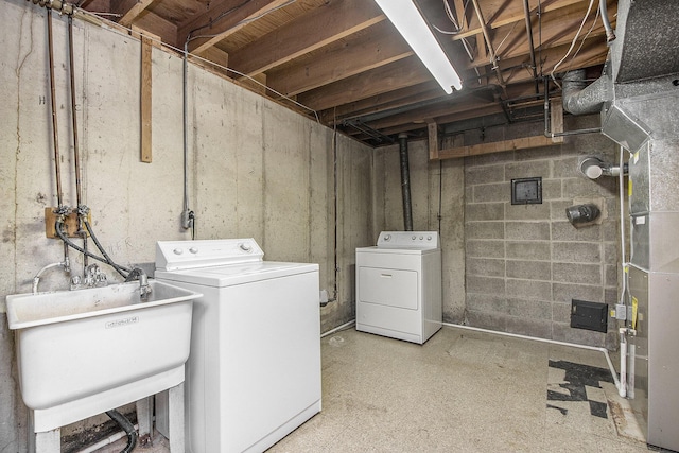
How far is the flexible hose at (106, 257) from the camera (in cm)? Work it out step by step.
Edge pixels: (83, 221), (133, 278)
Real span ≈ 41.1 cm
Apparent span = √((133 - 83)² + (278 - 221)²) = 76 px
Focal length ≈ 320 px
Depth = focal length × real span / apparent span = 320 × 41.1 / 76 = 173.1 cm
